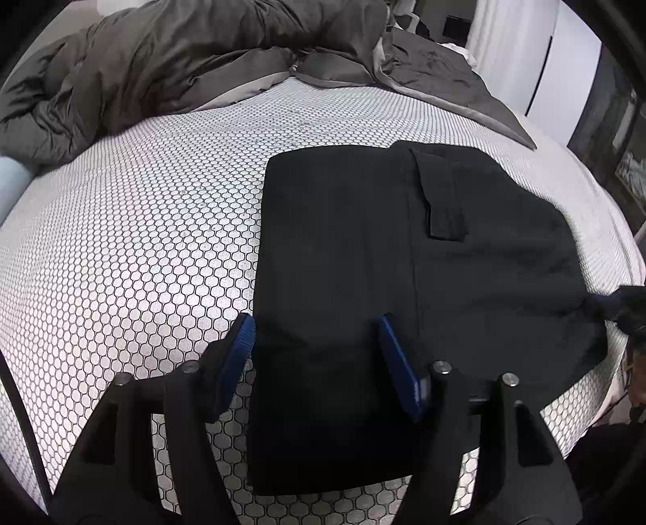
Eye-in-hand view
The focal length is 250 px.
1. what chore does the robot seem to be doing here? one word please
folding
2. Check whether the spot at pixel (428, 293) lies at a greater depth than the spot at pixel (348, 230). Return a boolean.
False
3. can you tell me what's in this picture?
a black gripper with blue fingertip pads is over a folded black garment on a white bed cover with a honeycomb pattern, with a bunched-up dark grey cover behind it.
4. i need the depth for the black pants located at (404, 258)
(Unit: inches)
6.1
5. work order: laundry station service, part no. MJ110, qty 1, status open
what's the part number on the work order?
the part number is MJ110.
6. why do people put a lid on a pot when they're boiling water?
it keeps the heat in so the water boils faster.
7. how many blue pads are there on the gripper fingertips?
two
